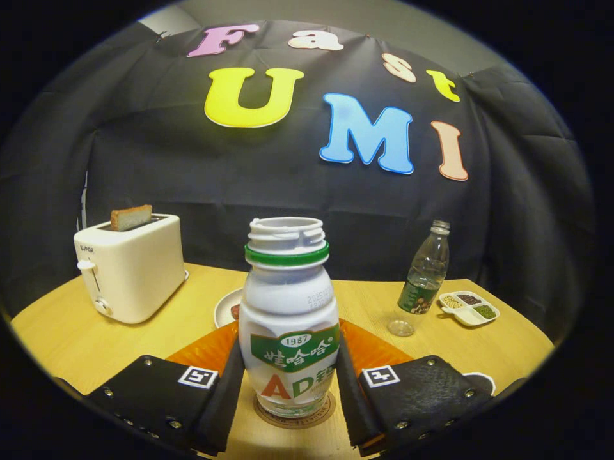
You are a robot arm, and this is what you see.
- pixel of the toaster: column 131, row 267
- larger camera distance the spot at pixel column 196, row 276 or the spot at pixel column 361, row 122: spot at pixel column 361, row 122
